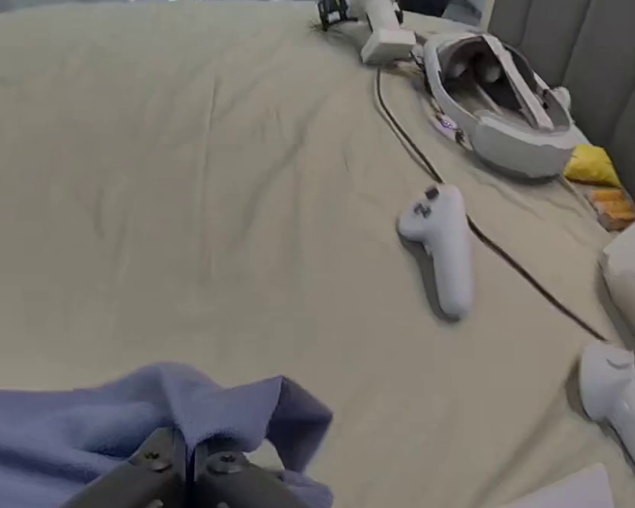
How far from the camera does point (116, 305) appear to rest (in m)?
0.30

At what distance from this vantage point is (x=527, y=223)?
468 millimetres

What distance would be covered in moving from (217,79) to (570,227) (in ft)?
1.61

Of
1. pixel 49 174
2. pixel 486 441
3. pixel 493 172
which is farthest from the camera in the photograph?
pixel 493 172

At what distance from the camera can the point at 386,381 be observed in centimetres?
31.2

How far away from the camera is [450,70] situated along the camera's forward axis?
619mm

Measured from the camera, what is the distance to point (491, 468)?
0.28m

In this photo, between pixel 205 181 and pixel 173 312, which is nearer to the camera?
pixel 173 312

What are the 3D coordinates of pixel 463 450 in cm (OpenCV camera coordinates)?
(11.1, 13.7, 28.8)

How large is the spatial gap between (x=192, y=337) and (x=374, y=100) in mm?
426

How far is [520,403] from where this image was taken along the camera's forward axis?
0.32 metres

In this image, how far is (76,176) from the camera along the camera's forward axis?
0.38 m

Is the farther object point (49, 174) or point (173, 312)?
point (49, 174)

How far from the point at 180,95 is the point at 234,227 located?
0.792 feet

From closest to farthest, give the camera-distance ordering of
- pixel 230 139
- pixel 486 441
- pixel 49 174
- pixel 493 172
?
pixel 486 441 < pixel 49 174 < pixel 230 139 < pixel 493 172

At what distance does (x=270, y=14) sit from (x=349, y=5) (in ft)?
0.56

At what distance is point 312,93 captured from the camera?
565 mm

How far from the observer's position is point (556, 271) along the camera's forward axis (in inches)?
16.81

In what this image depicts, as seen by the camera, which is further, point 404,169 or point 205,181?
point 404,169

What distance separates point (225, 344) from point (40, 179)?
26.0cm

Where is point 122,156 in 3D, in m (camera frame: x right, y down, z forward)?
(-0.200, -0.103, 0.411)

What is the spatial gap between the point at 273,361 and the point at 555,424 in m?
0.24

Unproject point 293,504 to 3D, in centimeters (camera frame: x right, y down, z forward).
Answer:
(-0.2, 4.7, 7.5)
